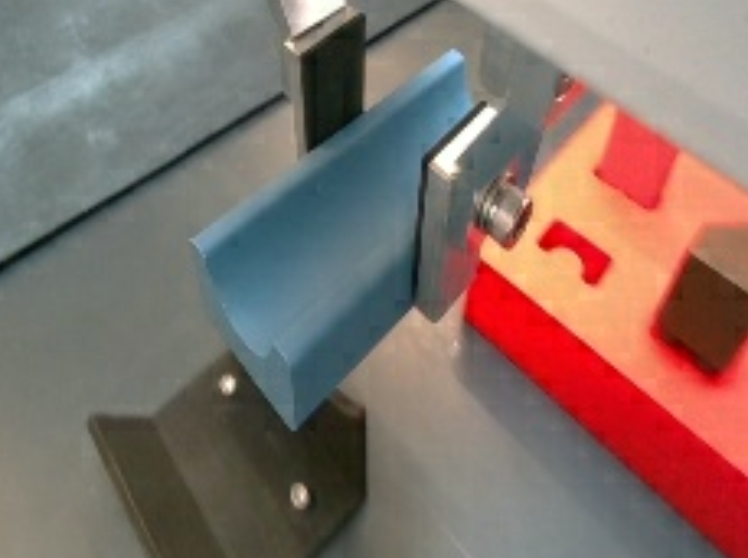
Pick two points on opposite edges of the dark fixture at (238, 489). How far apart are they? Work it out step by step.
Physical size ≈ 12.0 cm
Opposite edges: (137, 537), (365, 430)
Apparent size = √((365 − 137)² + (537 − 430)²) = 252 px
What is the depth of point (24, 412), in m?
0.328
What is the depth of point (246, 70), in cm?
46.8
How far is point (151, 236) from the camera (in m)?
0.402
